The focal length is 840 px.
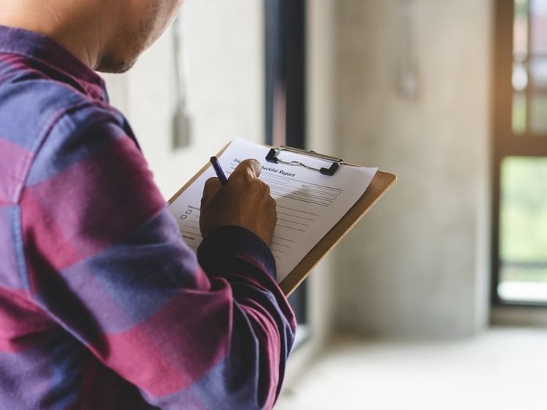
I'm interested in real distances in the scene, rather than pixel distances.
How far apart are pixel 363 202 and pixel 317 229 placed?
0.19 ft

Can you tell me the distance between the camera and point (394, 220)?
3530 millimetres

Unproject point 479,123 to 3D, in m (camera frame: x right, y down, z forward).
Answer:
(0.83, -0.33, 3.42)

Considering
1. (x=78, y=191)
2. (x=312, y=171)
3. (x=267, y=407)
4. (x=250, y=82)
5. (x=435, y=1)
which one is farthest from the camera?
(x=435, y=1)

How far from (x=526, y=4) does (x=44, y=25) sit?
314 cm

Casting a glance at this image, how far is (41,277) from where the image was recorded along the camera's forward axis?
602mm

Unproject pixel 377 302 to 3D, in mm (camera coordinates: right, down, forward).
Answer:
(444, 416, 3609)

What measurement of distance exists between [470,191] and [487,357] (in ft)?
2.18

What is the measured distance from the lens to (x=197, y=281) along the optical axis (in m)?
0.63

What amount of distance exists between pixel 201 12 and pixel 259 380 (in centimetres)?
167

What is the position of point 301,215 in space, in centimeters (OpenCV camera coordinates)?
(3, 1, 89)

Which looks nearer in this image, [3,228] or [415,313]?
[3,228]

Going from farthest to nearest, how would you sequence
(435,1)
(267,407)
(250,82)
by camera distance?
1. (435,1)
2. (250,82)
3. (267,407)

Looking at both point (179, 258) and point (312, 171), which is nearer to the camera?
point (179, 258)

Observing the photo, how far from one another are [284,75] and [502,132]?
3.46 feet

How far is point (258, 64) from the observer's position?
8.81 ft

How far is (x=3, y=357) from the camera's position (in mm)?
648

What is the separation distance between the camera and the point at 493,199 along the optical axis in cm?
362

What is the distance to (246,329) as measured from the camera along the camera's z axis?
0.67m

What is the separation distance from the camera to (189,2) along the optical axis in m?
2.13

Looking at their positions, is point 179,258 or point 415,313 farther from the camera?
point 415,313

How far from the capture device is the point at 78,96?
0.60m

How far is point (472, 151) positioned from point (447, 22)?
0.53 m
